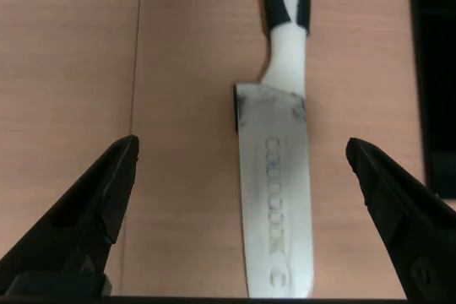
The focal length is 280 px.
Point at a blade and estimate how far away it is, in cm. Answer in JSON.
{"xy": [273, 136], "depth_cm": 17.5}
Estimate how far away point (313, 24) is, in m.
0.208
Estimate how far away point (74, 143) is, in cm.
17.9
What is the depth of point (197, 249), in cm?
16.9
